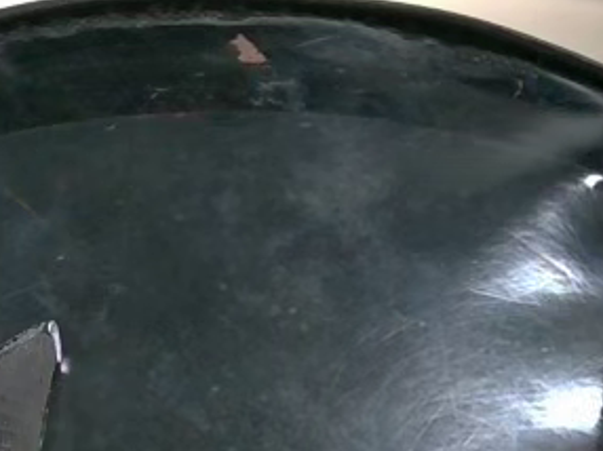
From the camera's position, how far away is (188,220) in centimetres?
12.3

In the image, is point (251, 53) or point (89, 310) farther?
point (251, 53)

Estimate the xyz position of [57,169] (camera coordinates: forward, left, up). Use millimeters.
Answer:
(129, 38, 9)

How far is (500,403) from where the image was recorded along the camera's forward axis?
10.5cm

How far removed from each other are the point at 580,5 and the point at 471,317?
0.109 meters

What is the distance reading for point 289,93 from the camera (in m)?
0.141

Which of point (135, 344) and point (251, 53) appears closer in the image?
point (135, 344)

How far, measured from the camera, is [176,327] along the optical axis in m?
0.110

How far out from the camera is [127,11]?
5.60 inches

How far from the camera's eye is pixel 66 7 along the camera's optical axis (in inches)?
5.58

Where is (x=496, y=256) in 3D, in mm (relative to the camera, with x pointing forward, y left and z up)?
(121, -28, -5)

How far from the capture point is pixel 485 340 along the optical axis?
0.364 feet

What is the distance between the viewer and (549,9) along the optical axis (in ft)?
0.625

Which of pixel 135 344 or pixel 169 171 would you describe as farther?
pixel 169 171

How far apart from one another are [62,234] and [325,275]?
0.127 feet

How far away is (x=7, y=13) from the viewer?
13.9 centimetres

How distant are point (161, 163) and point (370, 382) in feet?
0.164

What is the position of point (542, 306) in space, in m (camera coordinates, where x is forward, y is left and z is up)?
(0.115, -0.033, -0.011)

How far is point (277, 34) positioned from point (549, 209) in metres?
0.054

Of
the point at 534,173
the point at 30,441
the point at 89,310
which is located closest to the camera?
the point at 30,441

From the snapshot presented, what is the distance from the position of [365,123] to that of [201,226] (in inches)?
1.37

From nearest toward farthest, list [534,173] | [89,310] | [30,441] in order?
[30,441], [89,310], [534,173]
